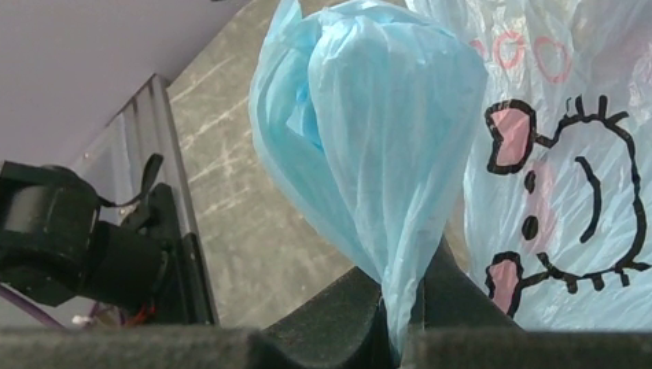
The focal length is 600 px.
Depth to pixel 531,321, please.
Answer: 16 cm
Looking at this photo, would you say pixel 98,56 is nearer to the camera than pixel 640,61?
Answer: nope
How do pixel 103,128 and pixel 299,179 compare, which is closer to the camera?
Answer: pixel 299,179
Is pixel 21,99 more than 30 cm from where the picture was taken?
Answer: yep
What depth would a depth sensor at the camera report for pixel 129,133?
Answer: 74 cm
